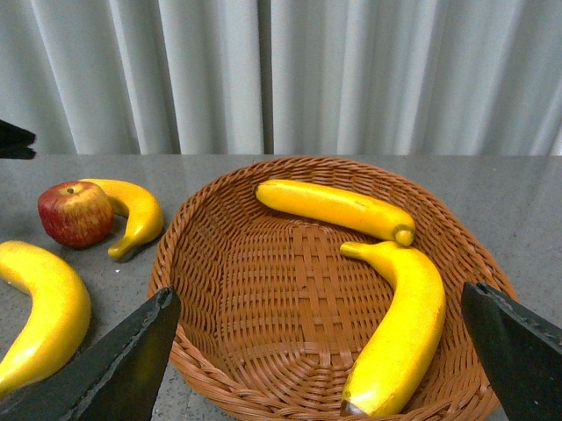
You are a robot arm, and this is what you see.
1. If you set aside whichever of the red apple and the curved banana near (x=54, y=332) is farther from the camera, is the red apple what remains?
No.
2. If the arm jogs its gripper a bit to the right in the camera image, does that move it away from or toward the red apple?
Away from.
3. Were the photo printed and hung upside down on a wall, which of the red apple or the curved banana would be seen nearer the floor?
The red apple.
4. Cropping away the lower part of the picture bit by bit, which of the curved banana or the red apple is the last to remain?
The red apple.
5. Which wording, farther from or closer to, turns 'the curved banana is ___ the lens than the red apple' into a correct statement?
Closer to.
